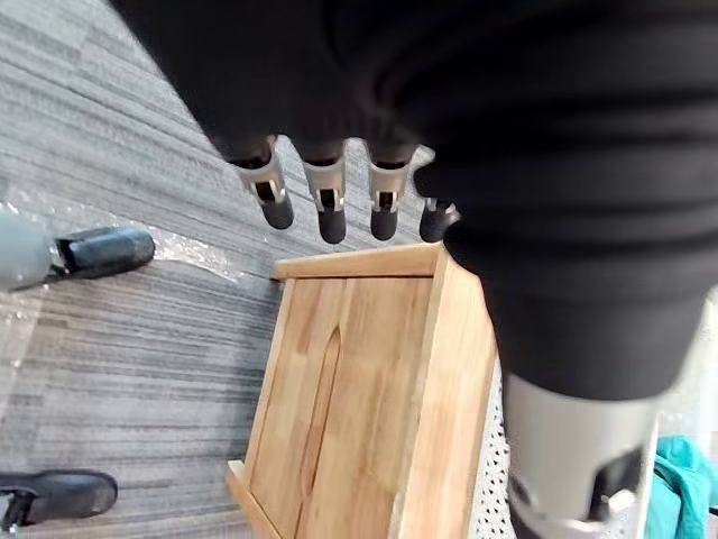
### Depth estimate for point (358,78), please.
A. 0.167m
B. 0.100m
C. 0.060m
D. 0.279m
C

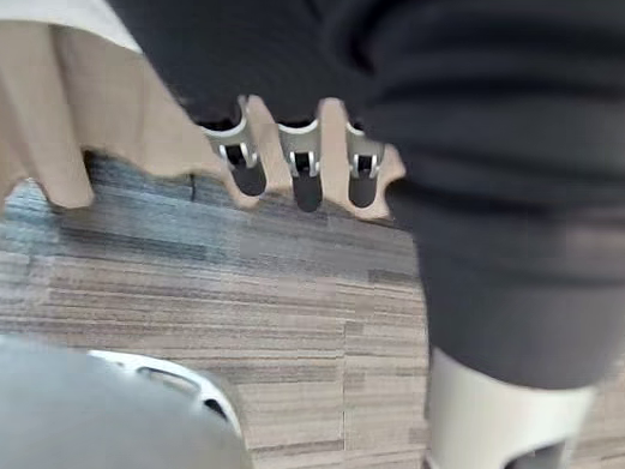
### Depth estimate for point (414,325), please.
A. 3.117m
B. 1.485m
C. 6.546m
D. 0.707m
D

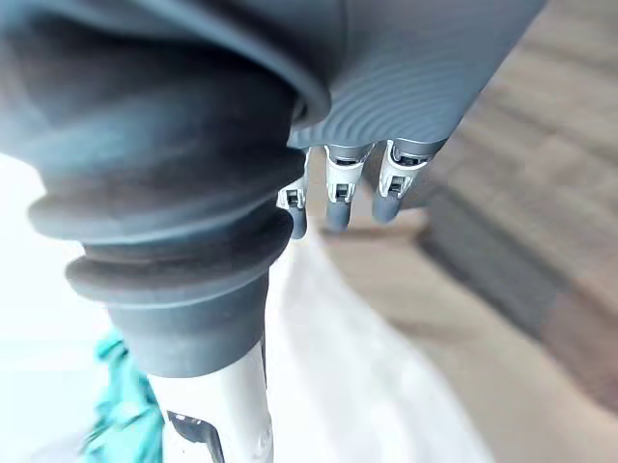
### Depth estimate for point (311,106), please.
A. 0.126m
B. 0.033m
C. 0.065m
C

